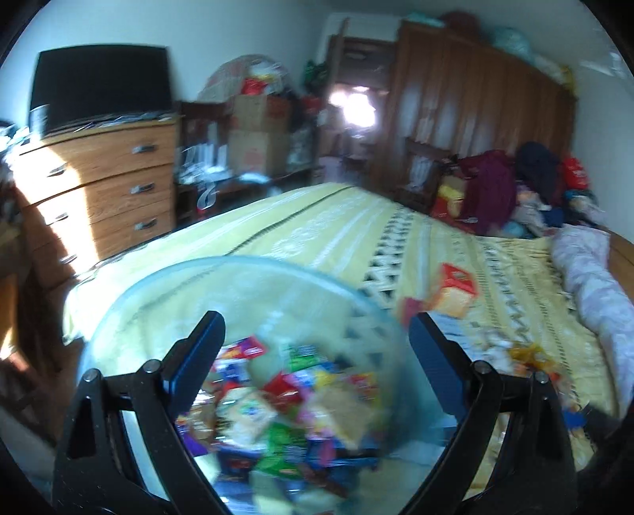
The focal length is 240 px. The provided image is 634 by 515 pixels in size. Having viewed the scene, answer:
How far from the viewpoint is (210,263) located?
0.300 m

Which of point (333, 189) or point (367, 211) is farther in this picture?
point (333, 189)

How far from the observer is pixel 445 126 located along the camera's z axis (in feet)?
5.487

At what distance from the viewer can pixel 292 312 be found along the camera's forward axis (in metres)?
0.394

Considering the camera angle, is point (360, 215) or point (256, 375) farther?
point (360, 215)

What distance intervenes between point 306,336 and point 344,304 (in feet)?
0.329

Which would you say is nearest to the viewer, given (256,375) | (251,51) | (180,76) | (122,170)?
(256,375)

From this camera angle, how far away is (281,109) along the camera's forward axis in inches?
61.99

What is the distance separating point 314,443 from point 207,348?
19.4 cm

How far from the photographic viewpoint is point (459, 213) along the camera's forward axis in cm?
154.1

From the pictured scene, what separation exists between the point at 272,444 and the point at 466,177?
6.066 ft

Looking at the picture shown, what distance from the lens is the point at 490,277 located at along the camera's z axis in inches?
30.59

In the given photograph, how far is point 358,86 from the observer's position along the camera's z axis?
212.0 cm

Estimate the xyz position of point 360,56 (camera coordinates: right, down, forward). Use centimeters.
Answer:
(51.5, -210.1, 194.4)

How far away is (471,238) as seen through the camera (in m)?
1.137

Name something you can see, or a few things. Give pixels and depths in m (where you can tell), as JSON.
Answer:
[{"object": "yellow bedspread", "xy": [317, 230], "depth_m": 0.774}, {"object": "dark TV", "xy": [99, 83]}, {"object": "brown wardrobe", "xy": [476, 111], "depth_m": 1.477}, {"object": "clear bluish plastic bowl", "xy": [131, 309]}, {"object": "rolled quilt", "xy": [591, 277]}, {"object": "wooden dresser", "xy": [103, 186]}]

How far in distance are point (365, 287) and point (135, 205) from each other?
1005 millimetres

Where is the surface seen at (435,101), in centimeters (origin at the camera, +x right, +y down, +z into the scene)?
(106.7, -131.0, 161.0)
